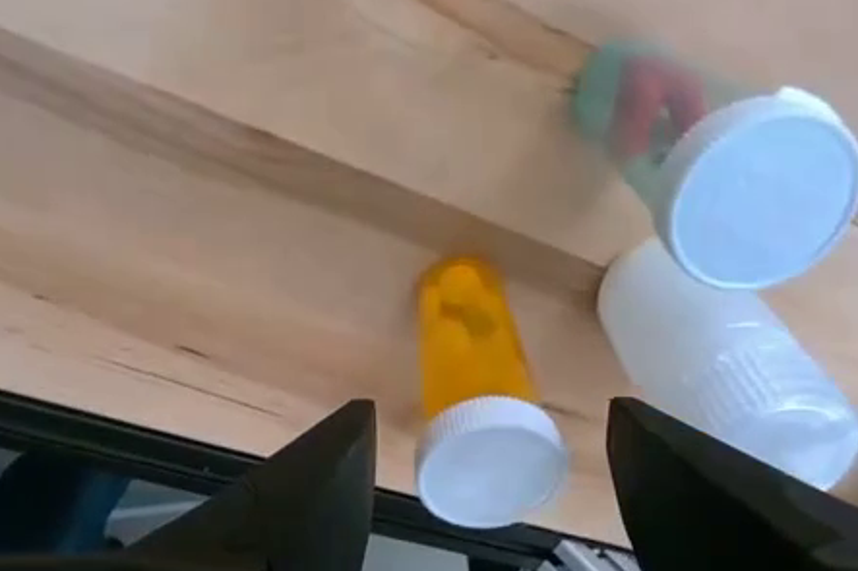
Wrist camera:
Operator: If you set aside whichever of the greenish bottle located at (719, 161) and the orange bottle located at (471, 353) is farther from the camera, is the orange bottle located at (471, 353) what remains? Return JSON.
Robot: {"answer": "no"}
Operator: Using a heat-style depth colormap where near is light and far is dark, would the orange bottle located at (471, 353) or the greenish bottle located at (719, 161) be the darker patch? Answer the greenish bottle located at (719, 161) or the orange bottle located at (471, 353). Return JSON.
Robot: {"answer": "the orange bottle"}
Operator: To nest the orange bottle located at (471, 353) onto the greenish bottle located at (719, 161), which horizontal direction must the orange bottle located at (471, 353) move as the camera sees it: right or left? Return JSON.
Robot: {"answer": "right"}
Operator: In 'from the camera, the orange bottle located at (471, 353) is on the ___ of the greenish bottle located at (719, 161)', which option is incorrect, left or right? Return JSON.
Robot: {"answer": "right"}
